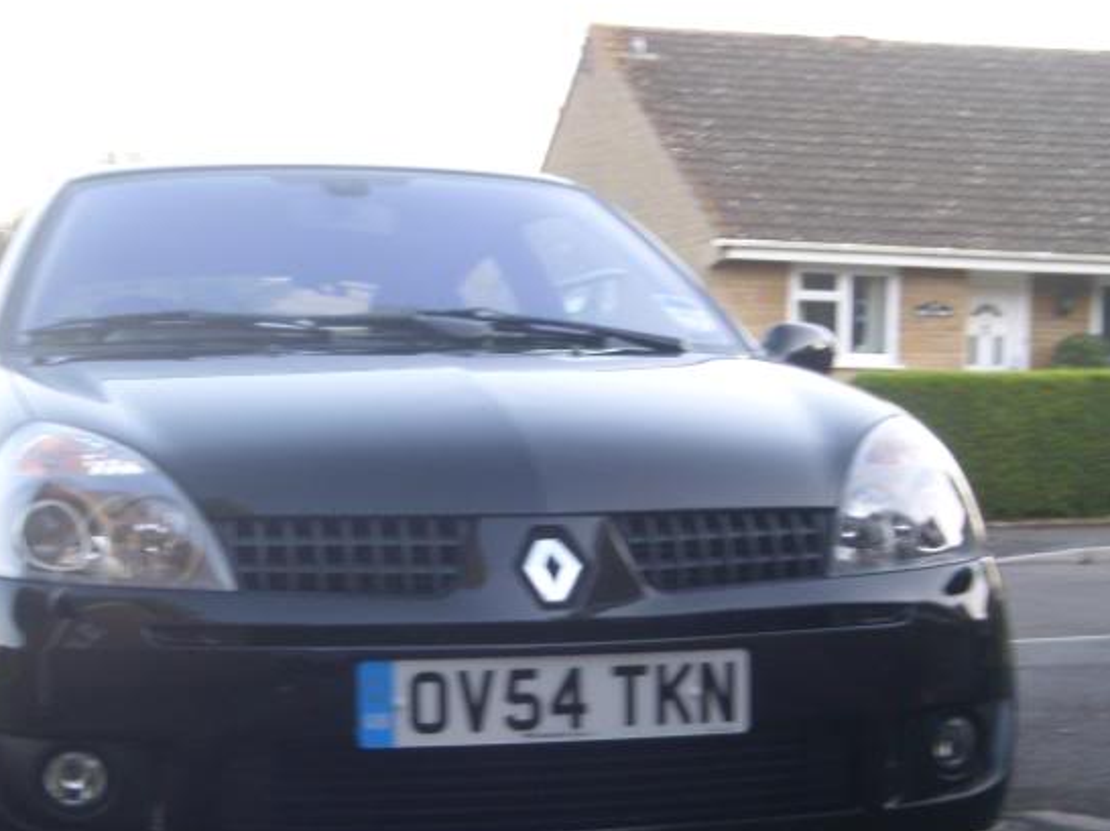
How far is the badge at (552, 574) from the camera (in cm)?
240.5
